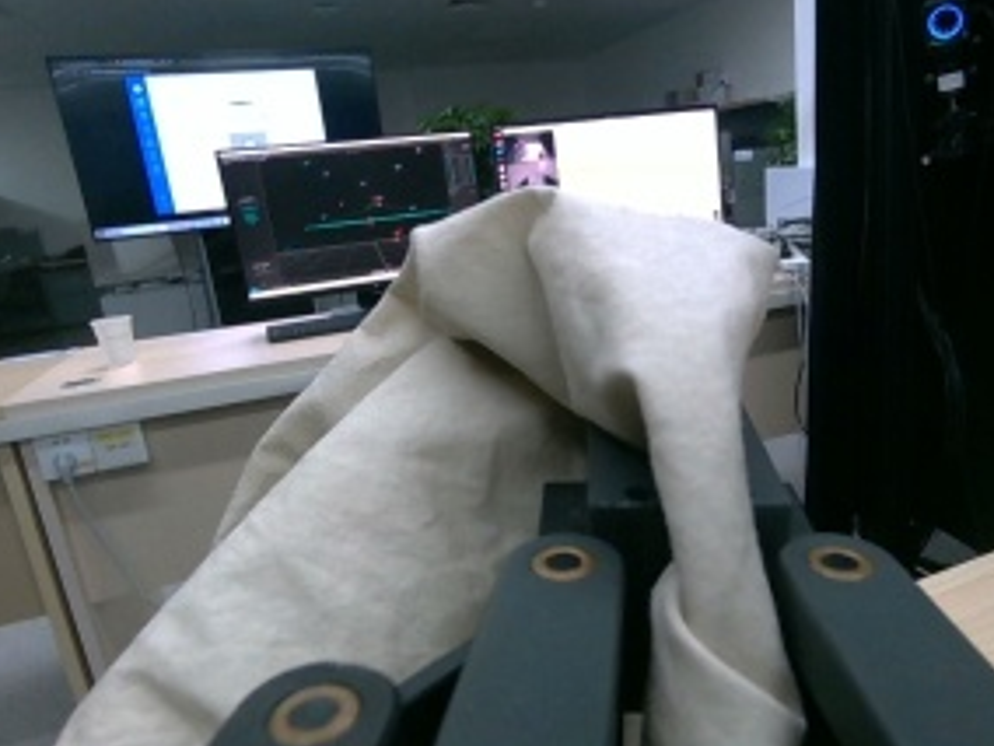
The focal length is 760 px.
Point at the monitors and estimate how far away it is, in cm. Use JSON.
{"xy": [348, 211], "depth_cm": 191.3}
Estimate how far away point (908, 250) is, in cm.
145.8
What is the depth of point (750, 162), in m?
5.46
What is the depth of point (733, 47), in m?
5.82
